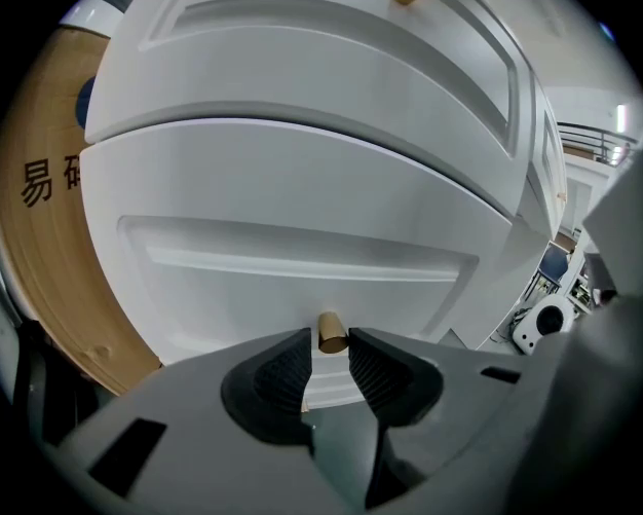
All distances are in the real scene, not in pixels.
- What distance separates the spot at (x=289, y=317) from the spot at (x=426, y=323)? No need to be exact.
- 6 inches
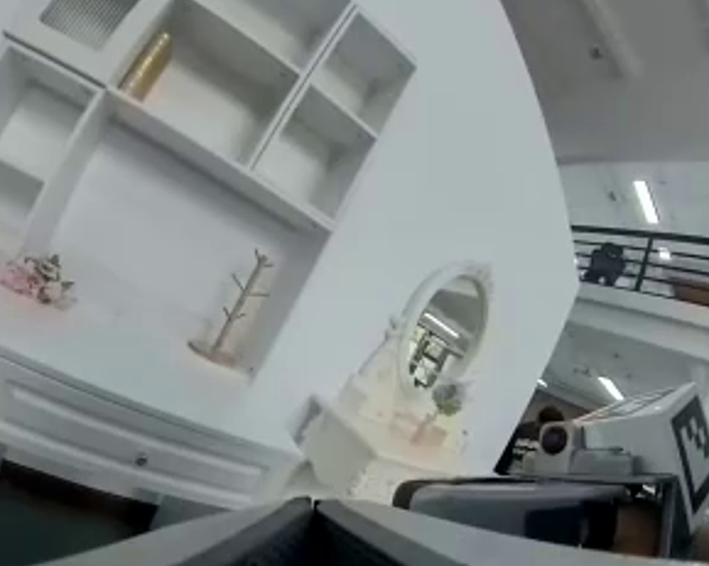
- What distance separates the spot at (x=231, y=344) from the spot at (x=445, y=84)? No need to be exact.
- 53 inches
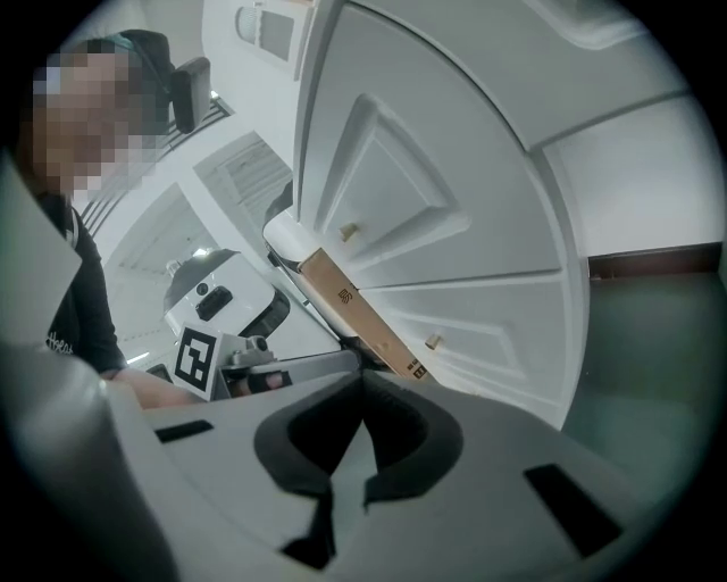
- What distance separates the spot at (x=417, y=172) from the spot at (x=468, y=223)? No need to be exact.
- 2 inches
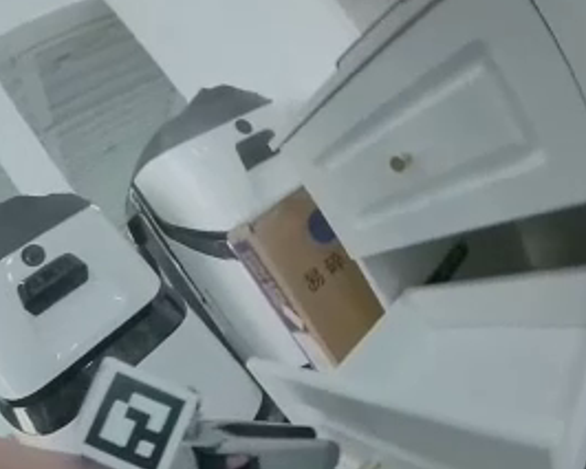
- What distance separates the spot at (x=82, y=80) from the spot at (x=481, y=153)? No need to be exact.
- 120 inches
